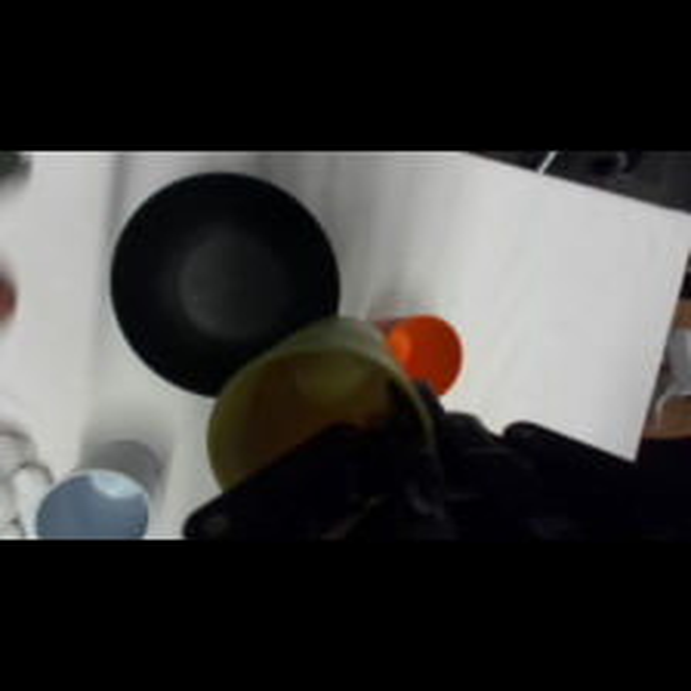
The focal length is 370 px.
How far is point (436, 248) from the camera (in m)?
0.406
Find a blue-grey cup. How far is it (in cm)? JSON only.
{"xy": [94, 501], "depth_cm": 33.5}
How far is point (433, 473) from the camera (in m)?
0.087
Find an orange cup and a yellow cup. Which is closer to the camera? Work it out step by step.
Orange cup: at (427, 350), depth ≈ 38.3 cm
Yellow cup: at (313, 414), depth ≈ 19.9 cm
Compare the depths: 19.9 < 38.3
Closer to the camera: yellow cup
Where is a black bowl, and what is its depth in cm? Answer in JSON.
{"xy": [226, 282], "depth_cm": 35.0}
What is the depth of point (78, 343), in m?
0.329
